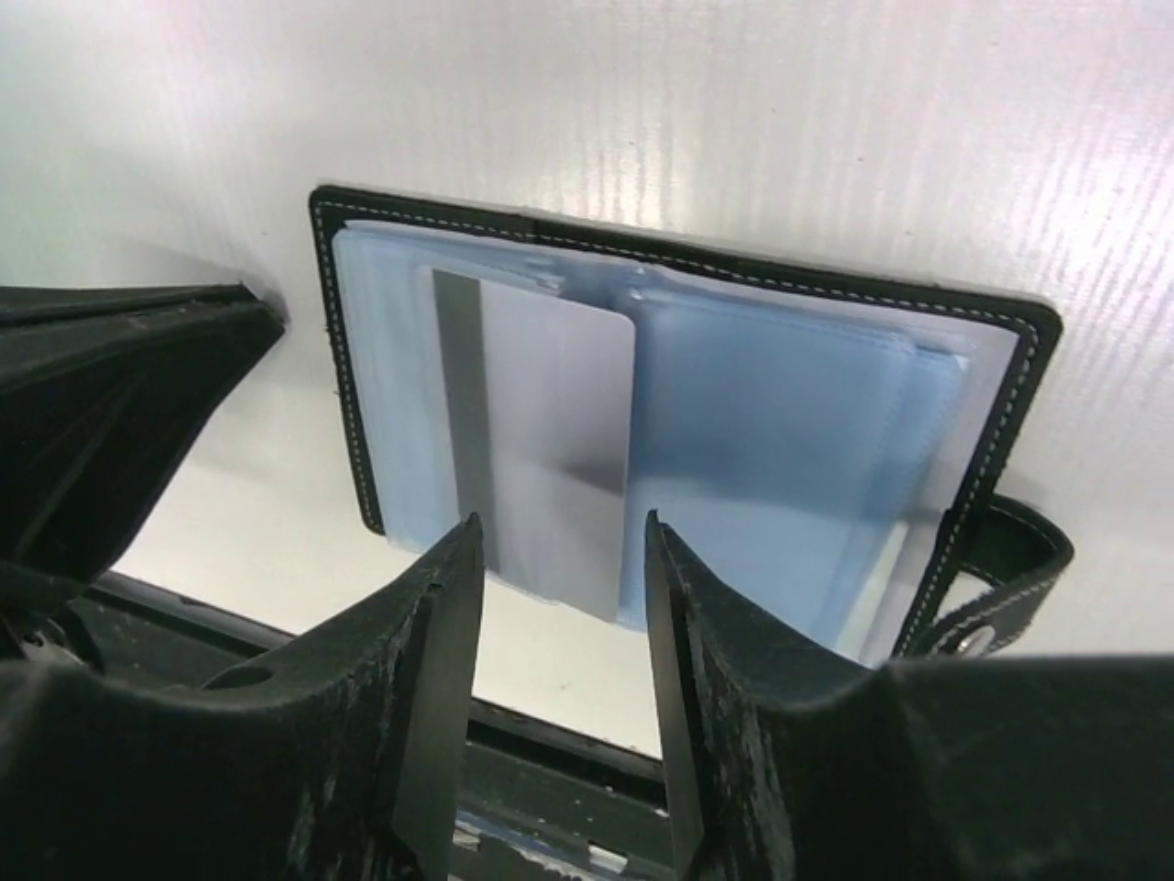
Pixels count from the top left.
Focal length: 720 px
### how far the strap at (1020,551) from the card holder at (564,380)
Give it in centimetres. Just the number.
10.0

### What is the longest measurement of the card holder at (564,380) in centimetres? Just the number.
15.7

